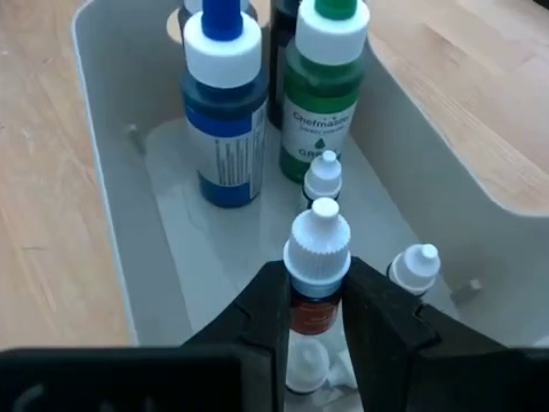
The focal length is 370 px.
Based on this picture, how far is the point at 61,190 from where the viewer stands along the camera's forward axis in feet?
0.687

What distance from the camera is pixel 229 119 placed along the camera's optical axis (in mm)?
147

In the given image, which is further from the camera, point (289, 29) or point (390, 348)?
point (289, 29)

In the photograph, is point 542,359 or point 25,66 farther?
point 25,66

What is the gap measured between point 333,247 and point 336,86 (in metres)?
0.088

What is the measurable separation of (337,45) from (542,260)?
109 millimetres

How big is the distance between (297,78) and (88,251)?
13.5cm

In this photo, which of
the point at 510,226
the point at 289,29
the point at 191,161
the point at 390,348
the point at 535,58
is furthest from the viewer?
the point at 535,58

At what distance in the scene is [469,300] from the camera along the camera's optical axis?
17.0 centimetres

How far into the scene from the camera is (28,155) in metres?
0.222

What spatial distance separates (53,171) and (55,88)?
7.1 centimetres

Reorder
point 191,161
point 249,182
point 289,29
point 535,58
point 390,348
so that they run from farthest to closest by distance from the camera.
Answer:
point 535,58 → point 191,161 → point 249,182 → point 289,29 → point 390,348

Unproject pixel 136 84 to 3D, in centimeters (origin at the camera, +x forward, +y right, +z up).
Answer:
(20.5, -7.6, 6.7)

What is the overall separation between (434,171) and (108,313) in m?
0.168

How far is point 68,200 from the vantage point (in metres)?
0.207

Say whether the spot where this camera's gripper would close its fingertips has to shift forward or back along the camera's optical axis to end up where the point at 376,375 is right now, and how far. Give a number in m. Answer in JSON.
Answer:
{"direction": "back", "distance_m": 0.035}

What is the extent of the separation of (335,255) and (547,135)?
0.237 meters

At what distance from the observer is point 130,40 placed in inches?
7.41

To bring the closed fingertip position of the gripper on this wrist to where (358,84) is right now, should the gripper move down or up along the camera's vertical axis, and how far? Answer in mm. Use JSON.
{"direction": "up", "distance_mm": 71}

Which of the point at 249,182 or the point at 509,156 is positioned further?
the point at 509,156

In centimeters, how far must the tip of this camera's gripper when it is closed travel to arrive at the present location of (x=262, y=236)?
9.0

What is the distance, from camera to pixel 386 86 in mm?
185

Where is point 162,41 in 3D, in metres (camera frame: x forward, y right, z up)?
(0.198, -0.059, 0.087)

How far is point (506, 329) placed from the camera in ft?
0.477

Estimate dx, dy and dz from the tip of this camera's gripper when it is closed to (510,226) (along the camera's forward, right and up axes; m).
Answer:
(0.030, 0.078, 0.011)

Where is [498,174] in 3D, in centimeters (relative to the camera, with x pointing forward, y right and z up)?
(22.7, 13.9, 1.9)

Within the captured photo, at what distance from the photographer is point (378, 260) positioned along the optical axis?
0.626 ft
